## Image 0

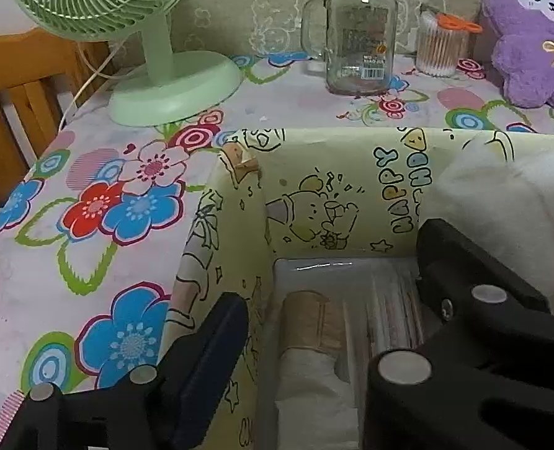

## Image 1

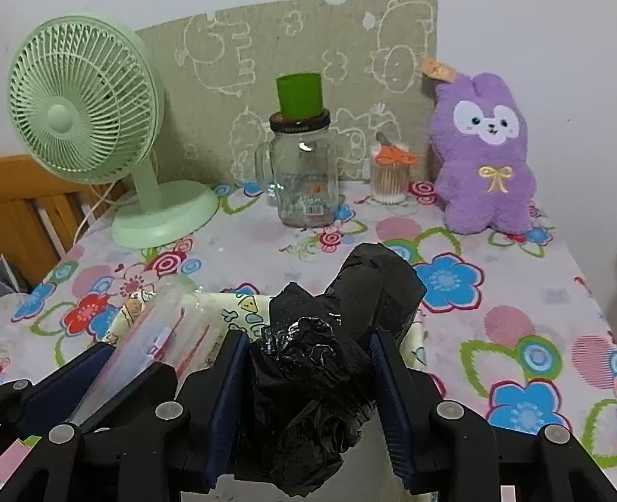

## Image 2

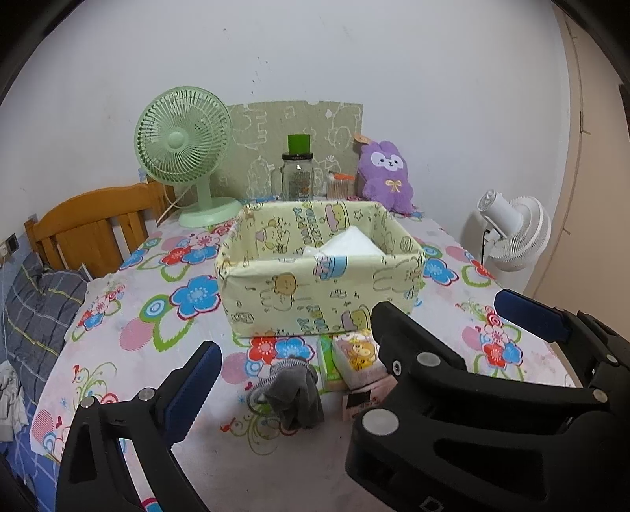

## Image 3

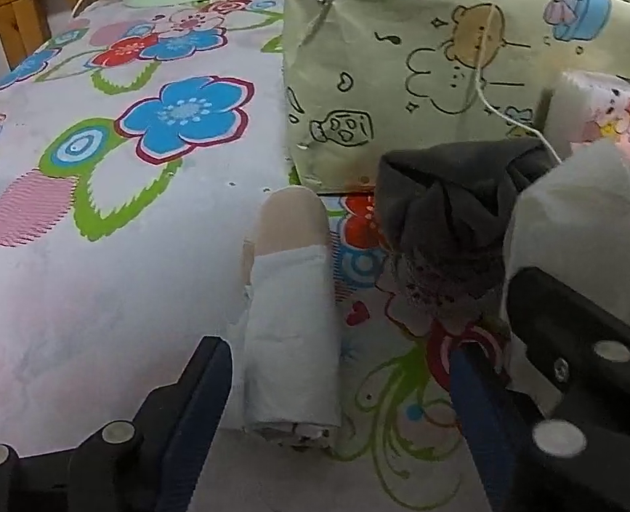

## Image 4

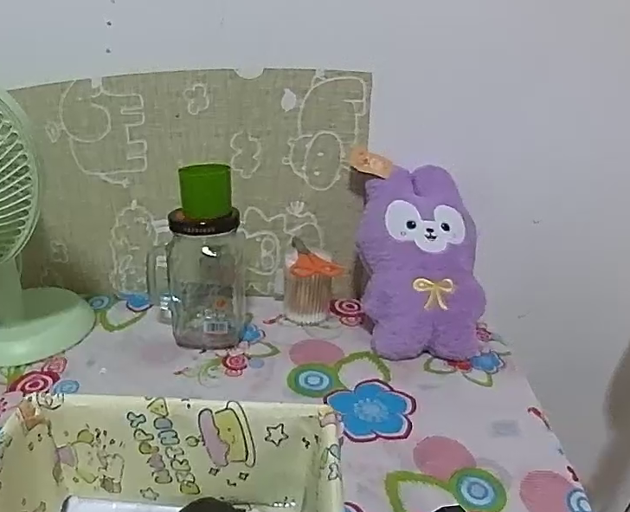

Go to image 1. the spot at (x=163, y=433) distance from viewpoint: 7 cm
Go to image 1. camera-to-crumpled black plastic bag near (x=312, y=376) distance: 10 cm
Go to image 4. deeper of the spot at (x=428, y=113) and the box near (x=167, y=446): The spot at (x=428, y=113)
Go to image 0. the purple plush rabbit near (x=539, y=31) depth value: 32 cm
